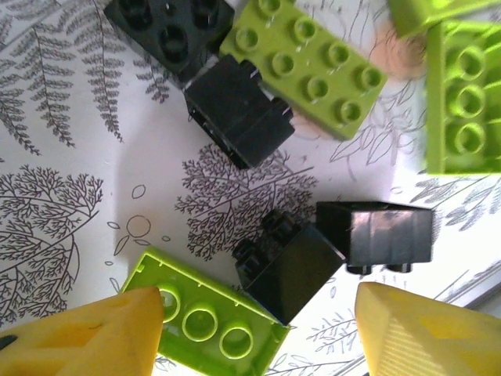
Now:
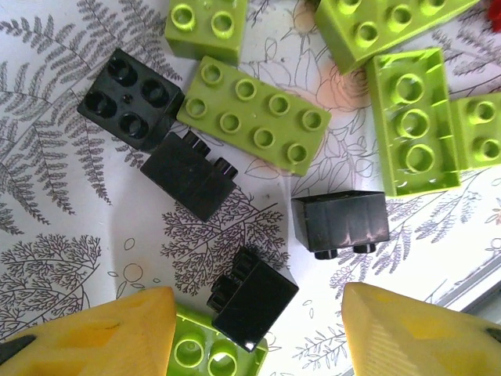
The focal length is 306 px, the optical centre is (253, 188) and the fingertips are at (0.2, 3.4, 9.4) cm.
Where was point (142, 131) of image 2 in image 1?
[184, 53]
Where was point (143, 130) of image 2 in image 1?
[184, 52]
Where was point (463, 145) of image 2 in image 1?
out of view
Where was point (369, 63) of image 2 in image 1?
[433, 29]
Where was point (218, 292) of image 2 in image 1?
[253, 255]
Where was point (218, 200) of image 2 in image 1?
[272, 145]
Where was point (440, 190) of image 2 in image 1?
[480, 176]
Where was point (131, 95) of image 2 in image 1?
[174, 5]
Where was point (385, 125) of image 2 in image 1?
[442, 98]
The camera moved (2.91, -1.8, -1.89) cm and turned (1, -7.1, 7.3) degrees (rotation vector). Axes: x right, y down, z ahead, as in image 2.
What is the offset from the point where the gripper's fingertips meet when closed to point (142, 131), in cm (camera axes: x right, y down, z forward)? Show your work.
Same point in image 1: (184, 53)
Lens distortion: small
Corrected for the turn = (184, 53) rotated by (-1, 7.1, -7.3) degrees = (208, 69)
Disparity in x = 208 - 142 = 66 px
Pixels from centre = 208 - 253 = -45 px
Depth = (focal length * move right - pixels from centre * move ahead) / disparity = (306 * 2.91 - (-45) * (-1.89)) / 66 = (890.46 - 85.05) / 66 = 805.41 / 66 = 12.2 cm
Right of the camera = (x - centre x) * depth / focal length = (142 - 253) * 12.2 / 306 = -4.4 cm
Down from the camera = (y - centre y) * depth / focal length = (131 - 188) * 12.2 / 306 = -2.3 cm
Offset = (right, down, depth) - fingertips = (-4.4, -2.3, 12.2) - (0.2, 3.4, 9.4) = (-4.6, -5.7, 2.8) cm
Between the fingers? no
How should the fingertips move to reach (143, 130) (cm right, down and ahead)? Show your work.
Same point in image 1: (184, 52)
Lens distortion: small
Corrected for the turn = (184, 52) rotated by (-1, 7.1, -7.3) degrees = (207, 69)
Disparity in x = 207 - 143 = 64 px
Pixels from centre = 207 - 253 = -46 px
Depth = (focal length * move right - pixels from centre * move ahead) / disparity = (306 * 2.91 - (-46) * (-1.89)) / 64 = (890.46 - 86.94) / 64 = 803.52 / 64 = 12.6 cm
Right of the camera = (x - centre x) * depth / focal length = (143 - 253) * 12.6 / 306 = -4.5 cm
Down from the camera = (y - centre y) * depth / focal length = (130 - 188) * 12.6 / 306 = -2.4 cm
Offset = (right, down, depth) - fingertips = (-4.5, -2.4, 12.6) - (0.2, 3.4, 9.4) = (-4.7, -5.8, 3.2) cm
Between the fingers? no
